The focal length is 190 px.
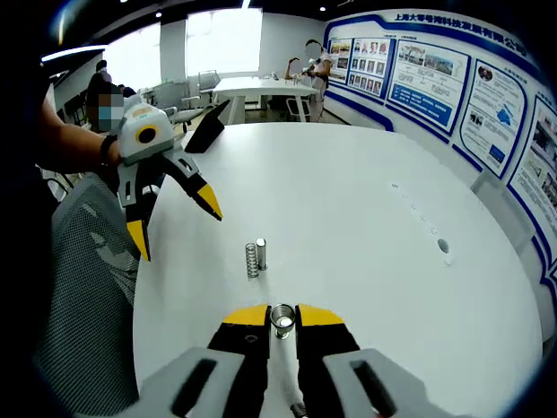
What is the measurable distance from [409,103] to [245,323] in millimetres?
2735

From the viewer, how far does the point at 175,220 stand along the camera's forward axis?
319 mm

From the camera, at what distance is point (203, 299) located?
0.720ft

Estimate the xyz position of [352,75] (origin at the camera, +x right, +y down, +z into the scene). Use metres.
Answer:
(1.321, -2.443, 2.620)

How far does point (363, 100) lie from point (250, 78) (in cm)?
201.1

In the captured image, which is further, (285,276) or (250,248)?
(250,248)

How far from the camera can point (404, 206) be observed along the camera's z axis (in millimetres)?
386

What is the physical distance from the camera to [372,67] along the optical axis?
82.31 inches

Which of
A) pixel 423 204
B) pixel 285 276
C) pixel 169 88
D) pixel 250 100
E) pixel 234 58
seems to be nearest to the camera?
pixel 285 276

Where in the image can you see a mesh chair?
(83, 291)

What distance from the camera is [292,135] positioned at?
630 millimetres

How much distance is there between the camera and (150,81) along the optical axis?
114.59 inches

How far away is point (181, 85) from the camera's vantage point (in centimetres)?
314.6

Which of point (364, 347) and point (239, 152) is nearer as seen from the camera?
point (364, 347)

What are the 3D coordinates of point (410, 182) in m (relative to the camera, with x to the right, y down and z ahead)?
(0.403, -0.086, 0.476)

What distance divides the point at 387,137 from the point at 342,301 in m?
0.856

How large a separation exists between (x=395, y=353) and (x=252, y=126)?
0.778 meters

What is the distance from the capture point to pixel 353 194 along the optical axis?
0.403 m
